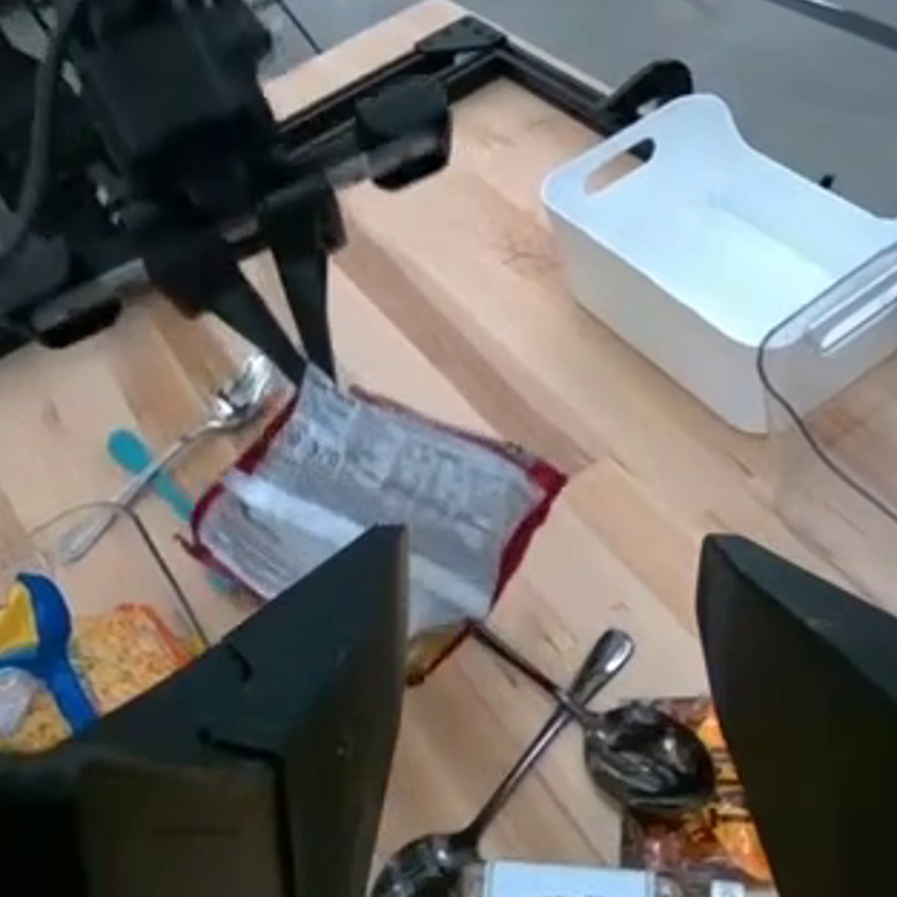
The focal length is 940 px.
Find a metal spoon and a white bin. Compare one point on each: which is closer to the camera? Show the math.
Metal spoon: pixel (416, 884), depth ≈ 38.3 cm
White bin: pixel (720, 253), depth ≈ 59.8 cm
Compare the depths: 38.3 < 59.8
Closer to the camera: metal spoon
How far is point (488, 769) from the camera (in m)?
0.426
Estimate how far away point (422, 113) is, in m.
0.347
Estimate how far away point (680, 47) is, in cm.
241.7
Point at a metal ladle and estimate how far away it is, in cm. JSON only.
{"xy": [651, 763], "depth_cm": 38.8}
